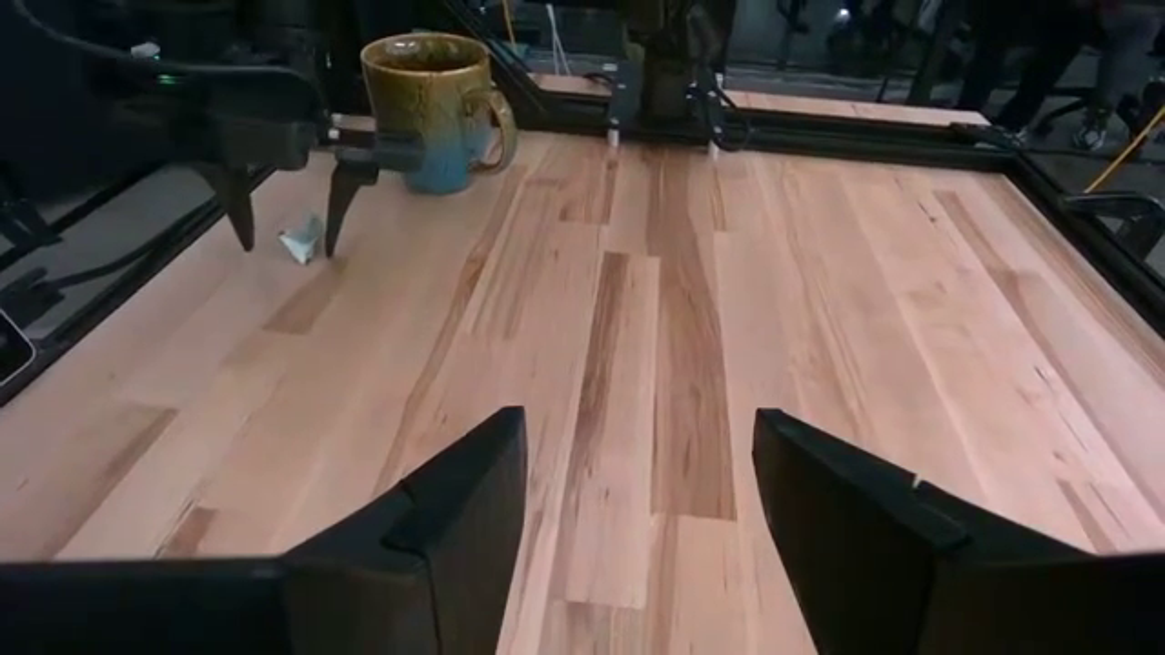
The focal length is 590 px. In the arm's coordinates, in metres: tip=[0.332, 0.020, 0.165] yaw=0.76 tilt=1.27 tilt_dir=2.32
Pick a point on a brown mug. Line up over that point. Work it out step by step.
Brown mug: at (426, 110)
Going straight down, the gripper lands: below the image
Gap right in the image: about -0.134 m
Gap up in the image: about 0.379 m
Image right, in the arm's axes = (cos(yaw), sin(yaw)) = (cos(0.76), sin(0.76)) = (0.725, 0.689)
Image up, in the arm's axes = (-sin(yaw), cos(yaw)) = (-0.689, 0.725)
Move = gap right * image right + gap up * image up = -0.134 * (0.725, 0.689) + 0.379 * (-0.689, 0.725) = (-0.358, 0.182) m
Target = tip + move = (0.332, 0.020) + (-0.358, 0.182) = (-0.026, 0.202) m
Distance to move = sqrt((-0.358)^2 + 0.182^2) = 0.402 m
Lined up before the move (within 0.02 m)? 0.402 >= 0.02, so no
